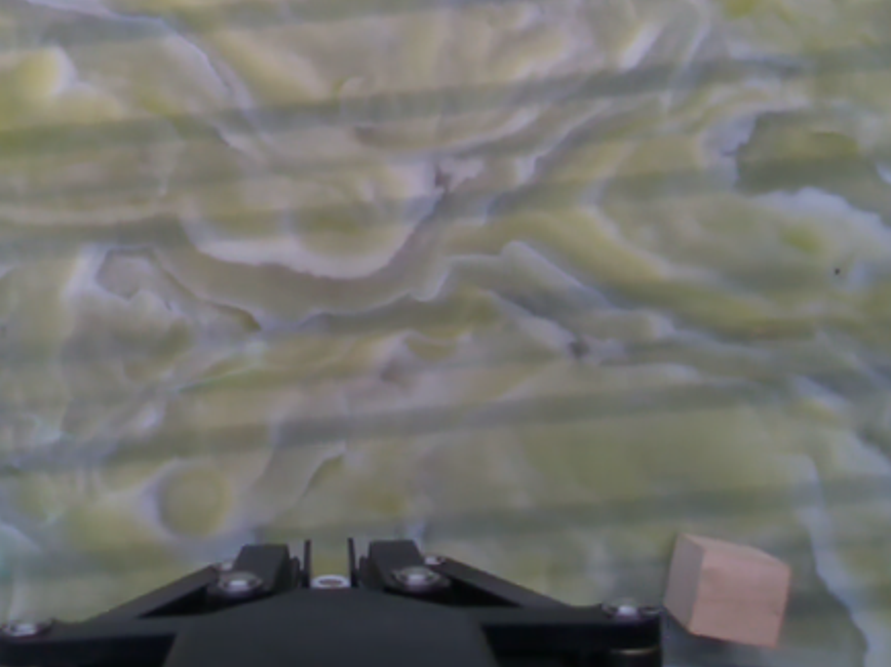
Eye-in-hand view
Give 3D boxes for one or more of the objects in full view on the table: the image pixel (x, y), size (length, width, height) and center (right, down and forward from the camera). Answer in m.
1. wooden cube: [715, 587]; [0.034, 0.031, 0.029]; [0.094, 0.086, 0.342] m

